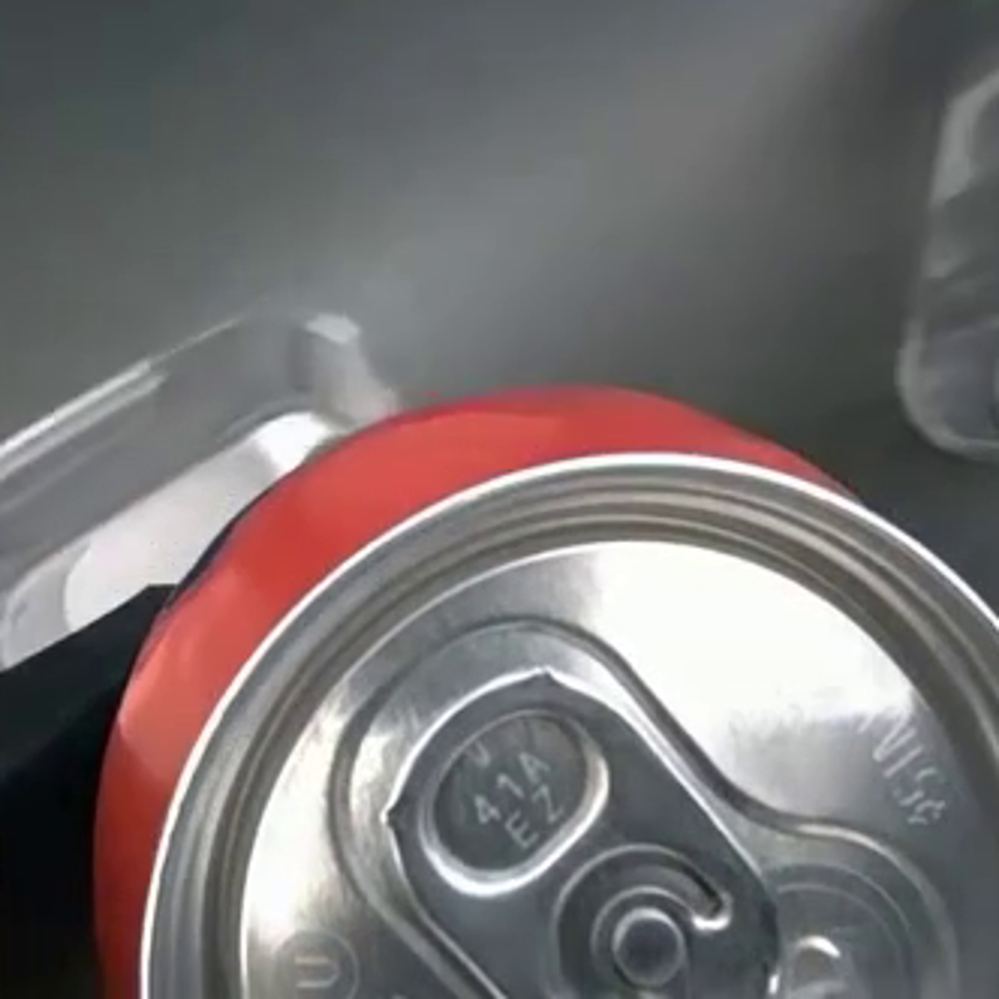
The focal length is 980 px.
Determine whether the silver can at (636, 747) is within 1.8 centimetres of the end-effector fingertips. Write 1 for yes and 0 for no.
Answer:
0
